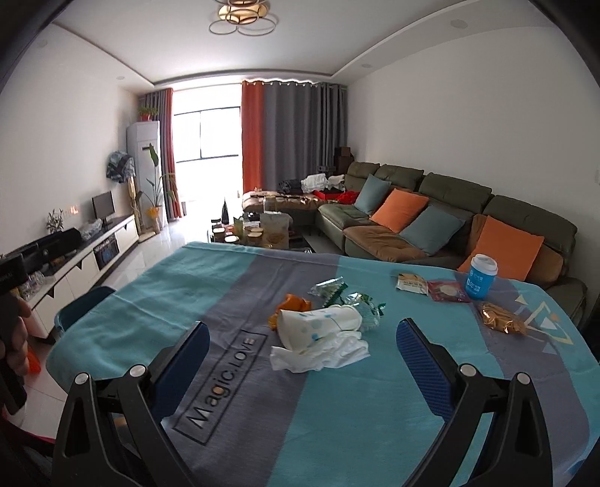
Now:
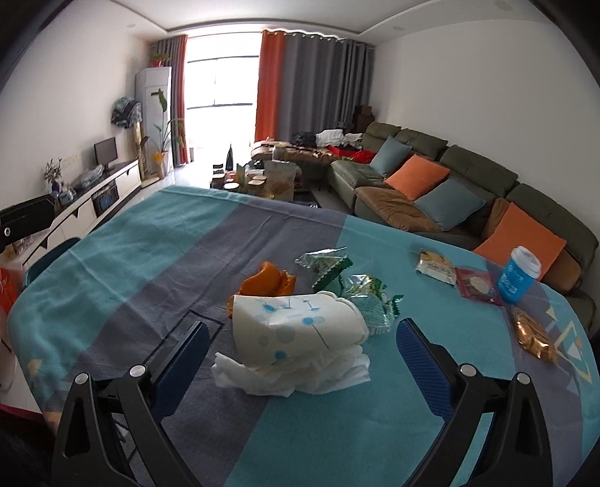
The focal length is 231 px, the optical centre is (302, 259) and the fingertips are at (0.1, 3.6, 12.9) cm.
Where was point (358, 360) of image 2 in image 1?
[360, 343]
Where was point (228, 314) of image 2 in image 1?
[271, 328]
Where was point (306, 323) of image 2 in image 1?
[327, 317]
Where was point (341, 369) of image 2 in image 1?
[350, 348]
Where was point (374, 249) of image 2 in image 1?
[364, 278]
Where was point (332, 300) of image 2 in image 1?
[339, 308]
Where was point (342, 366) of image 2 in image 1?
[350, 346]
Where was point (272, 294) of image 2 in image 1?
[299, 311]
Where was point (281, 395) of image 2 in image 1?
[316, 370]
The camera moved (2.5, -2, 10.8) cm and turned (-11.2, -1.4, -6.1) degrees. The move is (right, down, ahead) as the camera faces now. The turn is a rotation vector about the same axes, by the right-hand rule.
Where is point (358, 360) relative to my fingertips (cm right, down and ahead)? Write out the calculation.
In image 1: (360, 343)
Lens distortion: small
With the camera's turn undone = (360, 343) rotated by (11.2, 1.4, 6.1) degrees = (356, 301)
Disparity in y = 301 - 360 = -59 px
Pixels from centre = 301 - 259 = 42 px
Depth = (focal length · move down - pixels from centre · move ahead) / disparity = (231 · (-2) - 42 · 10.8) / (-59) = (-462 - 453.6) / (-59) = -915.6 / (-59) = 15.5 cm
Right of the camera ≈ 4.1 cm
Down from the camera ≈ 7.4 cm
Offset = (right, down, depth) - fingertips = (4.1, 7.4, 15.5) - (0.1, 3.6, 12.9) = (4.0, 3.8, 2.6) cm
Is that point where the fingertips would close? no
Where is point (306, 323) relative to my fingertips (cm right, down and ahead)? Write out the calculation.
In image 1: (327, 317)
Lens distortion: small
With the camera's turn undone = (327, 317) rotated by (11.2, 1.4, 6.1) degrees = (328, 273)
Disparity in y = 273 - 323 = -50 px
Pixels from centre = 273 - 259 = 14 px
Depth = (focal length · move down - pixels from centre · move ahead) / disparity = (231 · (-2) - 14 · 10.8) / (-50) = (-462 - 151.2) / (-50) = -613.2 / (-50) = 12.3 cm
Right of the camera = (x - centre x) · depth / focal length = (306 - 302) · 12.3 / 231 = 0.2 cm
Down from the camera = (y - centre y) · depth / focal length = (323 - 259) · 12.3 / 231 = 3.4 cm
Offset = (right, down, depth) - fingertips = (0.2, 3.4, 12.3) - (0.1, 3.6, 12.9) = (0.1, -0.2, -0.6) cm
Is that point where the fingertips would close? yes
